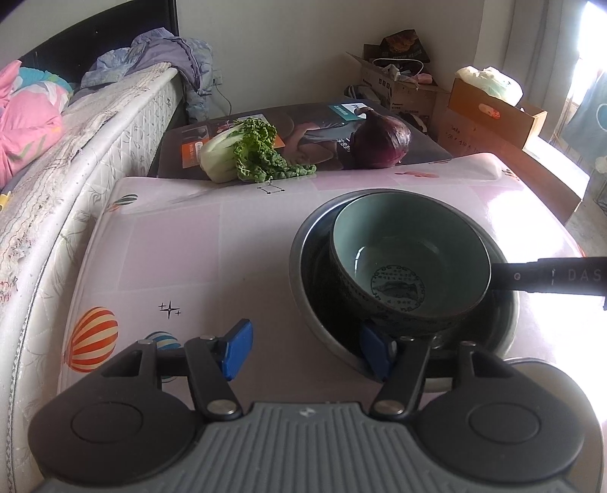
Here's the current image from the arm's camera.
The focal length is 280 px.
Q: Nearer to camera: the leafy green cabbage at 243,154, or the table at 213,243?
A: The table
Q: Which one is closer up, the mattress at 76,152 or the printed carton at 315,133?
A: The mattress
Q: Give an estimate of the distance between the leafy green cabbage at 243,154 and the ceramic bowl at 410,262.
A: 258 mm
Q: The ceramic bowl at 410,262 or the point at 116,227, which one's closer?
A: The ceramic bowl at 410,262
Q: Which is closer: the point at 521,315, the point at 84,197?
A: The point at 521,315
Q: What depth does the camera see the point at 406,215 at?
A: 206 mm
